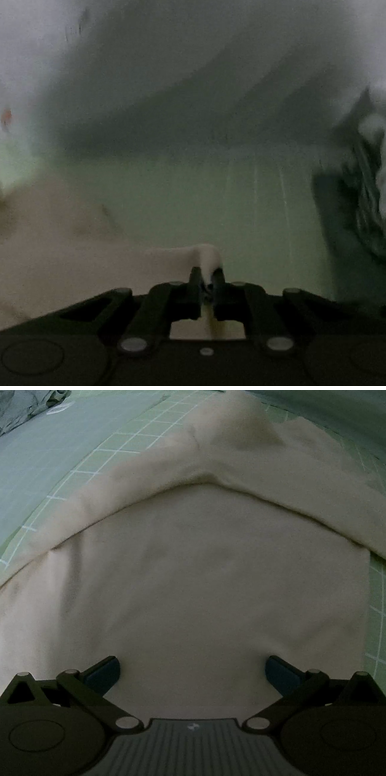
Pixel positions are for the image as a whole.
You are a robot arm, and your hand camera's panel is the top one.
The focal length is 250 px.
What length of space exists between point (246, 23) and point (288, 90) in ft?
0.380

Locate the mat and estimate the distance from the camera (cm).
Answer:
(254, 206), 29.0 cm

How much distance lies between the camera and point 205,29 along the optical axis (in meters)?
0.290

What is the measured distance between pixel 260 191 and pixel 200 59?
8.10 inches

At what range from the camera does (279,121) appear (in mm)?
361

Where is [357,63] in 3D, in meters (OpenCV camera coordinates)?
(0.230, -0.189, 0.261)

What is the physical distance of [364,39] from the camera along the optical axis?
0.232 metres

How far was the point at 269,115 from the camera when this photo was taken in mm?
360

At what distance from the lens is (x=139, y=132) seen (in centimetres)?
42.0

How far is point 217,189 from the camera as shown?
32.2 cm

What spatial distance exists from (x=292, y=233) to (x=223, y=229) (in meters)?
0.075

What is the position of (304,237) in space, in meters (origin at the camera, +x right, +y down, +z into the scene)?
(0.118, 0.047, 0.244)

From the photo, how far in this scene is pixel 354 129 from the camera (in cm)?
32.7

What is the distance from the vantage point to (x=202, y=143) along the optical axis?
0.410 meters

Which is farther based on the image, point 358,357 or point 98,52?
point 98,52

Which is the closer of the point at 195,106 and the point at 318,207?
the point at 318,207

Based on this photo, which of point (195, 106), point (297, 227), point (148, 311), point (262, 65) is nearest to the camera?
point (148, 311)

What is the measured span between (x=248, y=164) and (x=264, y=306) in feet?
1.009
